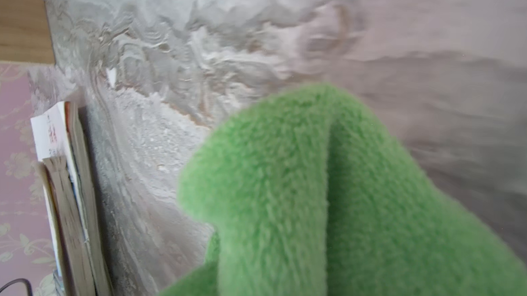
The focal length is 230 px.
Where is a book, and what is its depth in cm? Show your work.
Location: (59, 139)
Opposite edges: (47, 209), (96, 201)
Apparent size = √((96 - 47)² + (209 - 201)²) = 50 px
Physical size ≈ 5.4 cm
Distance from the camera = focal length × physical size / apparent size = 230 × 5.4 / 50 = 24.8 cm
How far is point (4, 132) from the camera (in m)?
0.469
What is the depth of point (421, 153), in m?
0.080
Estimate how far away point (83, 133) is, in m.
0.267
